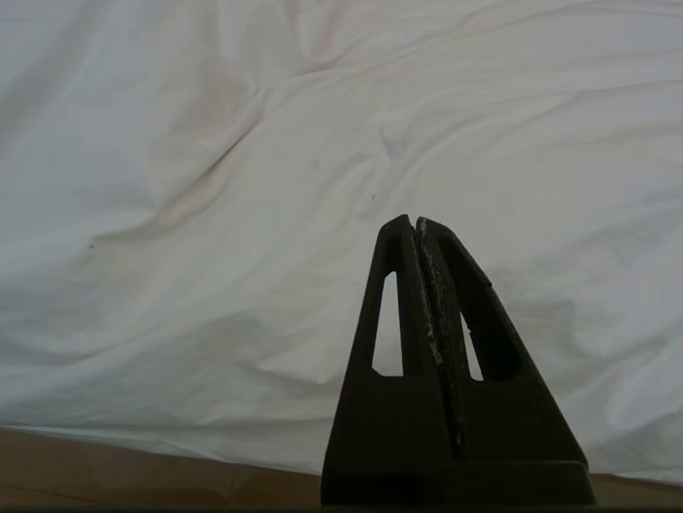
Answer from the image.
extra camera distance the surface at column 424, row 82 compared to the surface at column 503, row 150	2 inches
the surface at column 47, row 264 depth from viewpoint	14 inches
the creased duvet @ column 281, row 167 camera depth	14 inches
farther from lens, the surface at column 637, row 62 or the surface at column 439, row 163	the surface at column 637, row 62
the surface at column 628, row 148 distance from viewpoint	13 inches
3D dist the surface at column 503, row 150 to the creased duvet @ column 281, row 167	6 inches
